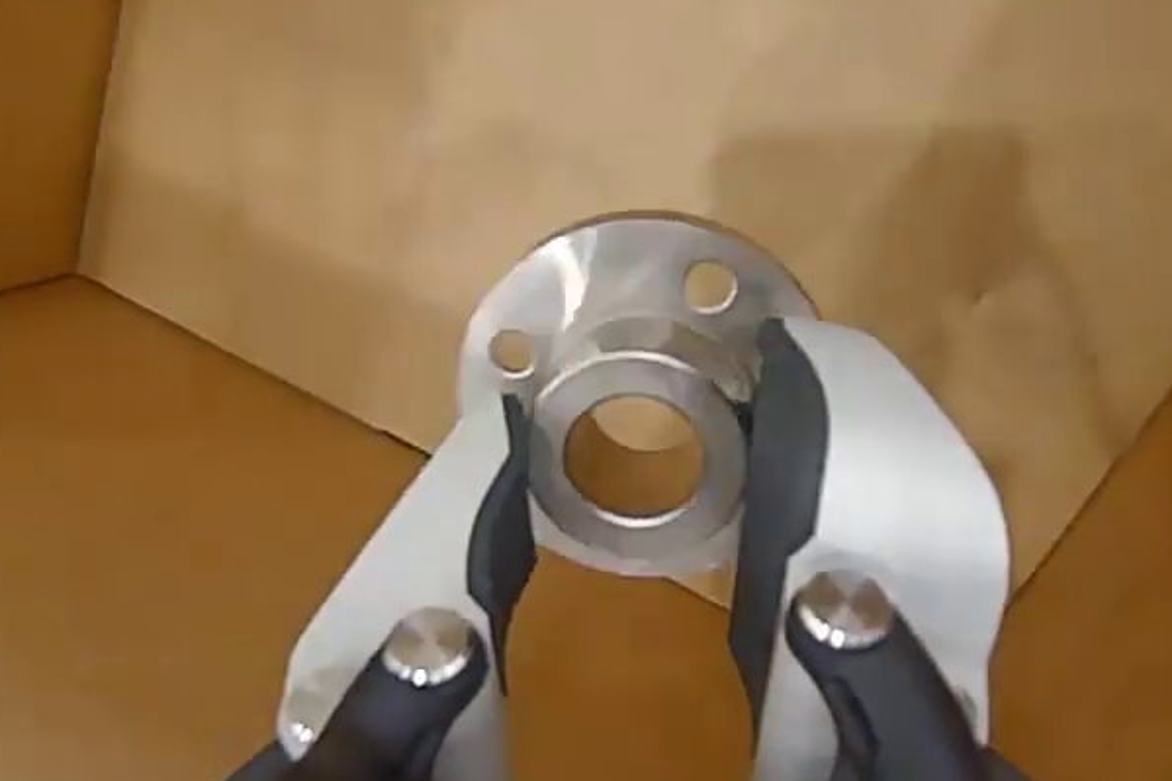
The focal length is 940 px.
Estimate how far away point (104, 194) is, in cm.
27.3
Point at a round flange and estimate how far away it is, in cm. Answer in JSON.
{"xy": [625, 306], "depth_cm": 12.9}
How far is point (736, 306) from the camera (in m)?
0.129
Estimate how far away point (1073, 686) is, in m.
0.200
